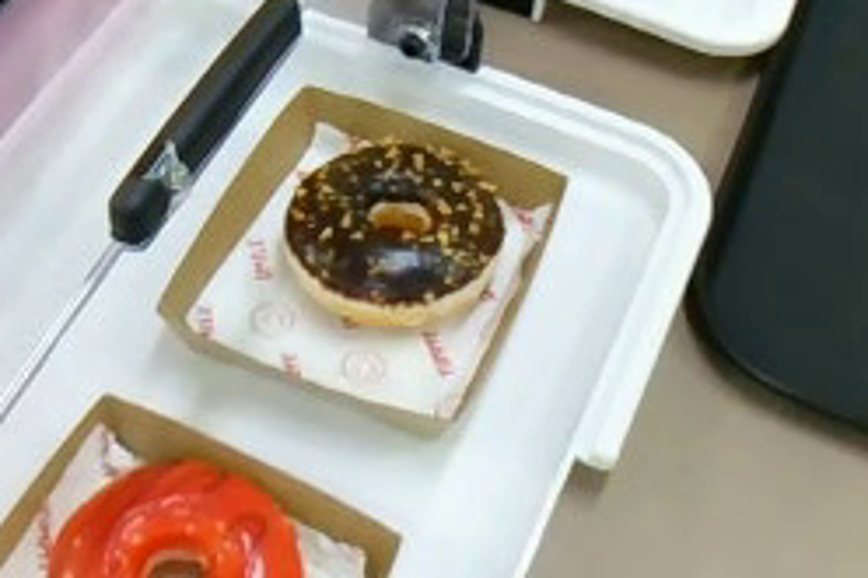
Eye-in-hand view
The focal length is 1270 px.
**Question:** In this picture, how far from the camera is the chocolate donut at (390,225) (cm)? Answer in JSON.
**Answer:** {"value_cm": 53.2}

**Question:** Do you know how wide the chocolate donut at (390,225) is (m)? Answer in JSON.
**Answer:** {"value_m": 0.092}

